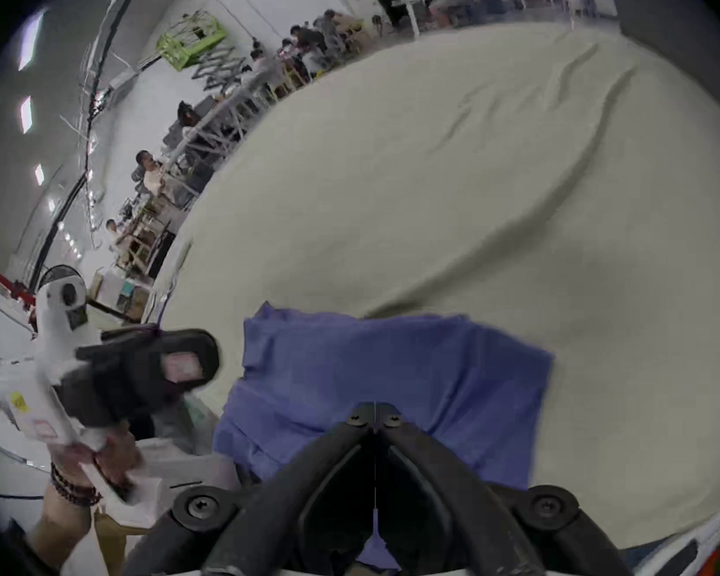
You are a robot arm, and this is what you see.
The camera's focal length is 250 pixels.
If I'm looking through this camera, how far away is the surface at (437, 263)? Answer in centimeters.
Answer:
The surface at (437, 263) lies at roughly 22.1 cm from the camera.
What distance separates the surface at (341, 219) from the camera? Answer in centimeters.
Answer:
The surface at (341, 219) is at a depth of 32.2 cm.
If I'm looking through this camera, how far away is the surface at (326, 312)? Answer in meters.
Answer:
Along the camera's viewing axis, the surface at (326, 312) is 0.265 m out.
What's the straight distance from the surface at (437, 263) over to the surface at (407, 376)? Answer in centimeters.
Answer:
Taking depth into account, the surface at (437, 263) and the surface at (407, 376) are 10.4 cm apart.
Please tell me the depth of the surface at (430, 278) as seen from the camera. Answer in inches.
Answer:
In camera coordinates, the surface at (430, 278) has a depth of 8.6 in.
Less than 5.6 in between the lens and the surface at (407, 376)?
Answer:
no
